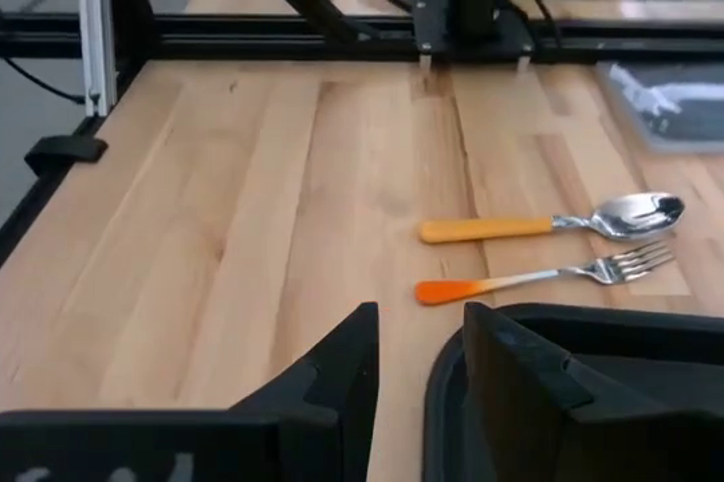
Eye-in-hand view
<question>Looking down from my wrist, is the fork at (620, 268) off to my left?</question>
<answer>nope</answer>
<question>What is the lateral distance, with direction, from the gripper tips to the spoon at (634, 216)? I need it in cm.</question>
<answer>right 17.4 centimetres</answer>
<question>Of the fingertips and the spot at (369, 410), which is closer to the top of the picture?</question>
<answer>the fingertips</answer>
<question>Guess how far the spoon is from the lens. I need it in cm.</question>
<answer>around 31.9 centimetres</answer>
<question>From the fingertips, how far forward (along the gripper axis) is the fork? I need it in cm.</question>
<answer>around 17.8 centimetres</answer>
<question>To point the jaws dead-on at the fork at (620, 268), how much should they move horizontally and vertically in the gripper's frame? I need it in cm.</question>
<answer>right 15.2 centimetres / down 6.5 centimetres</answer>
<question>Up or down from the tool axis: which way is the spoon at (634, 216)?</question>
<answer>down</answer>
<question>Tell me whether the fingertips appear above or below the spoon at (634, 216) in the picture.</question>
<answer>below</answer>
